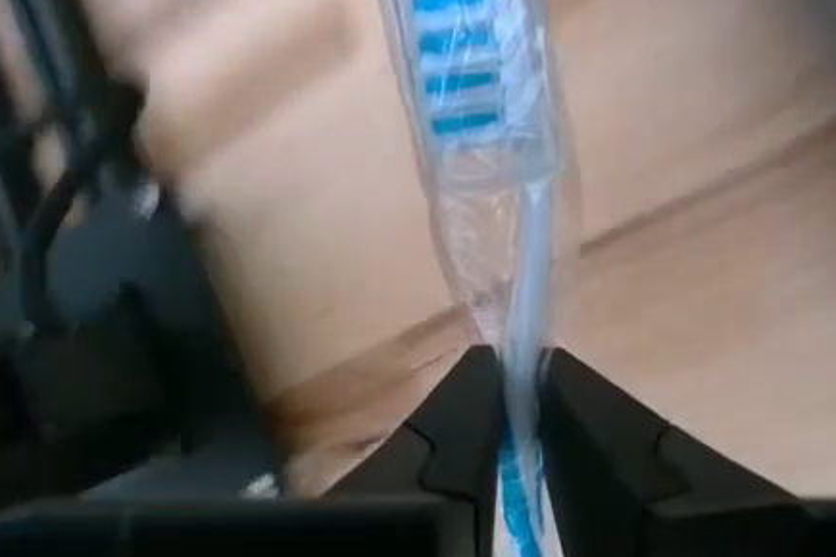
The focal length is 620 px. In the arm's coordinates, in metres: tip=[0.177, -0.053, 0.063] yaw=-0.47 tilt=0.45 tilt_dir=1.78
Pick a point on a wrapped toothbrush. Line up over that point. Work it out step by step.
Wrapped toothbrush: pixel (473, 95)
Spot straight below the gripper: (576, 337)
Gap right in the picture ≈ -0.007 m
Gap up in the picture ≈ 0.050 m
Picture right, in the arm's axes = (cos(yaw), sin(yaw)) = (cos(-0.47), sin(-0.47)) = (0.892, -0.453)
Picture up, in the arm's axes = (-sin(yaw), cos(yaw)) = (0.453, 0.892)
Move = gap right × picture right + gap up × picture up = -0.007 × (0.892, -0.453) + 0.050 × (0.453, 0.892) = (0.016, 0.048) m
Target = tip + move = (0.177, -0.053) + (0.016, 0.048) = (0.193, -0.005) m
Length of the move = √(0.016² + 0.048²) = 0.051 m
Lined up already (within 0.02 m)? 0.051 ≥ 0.02, so no
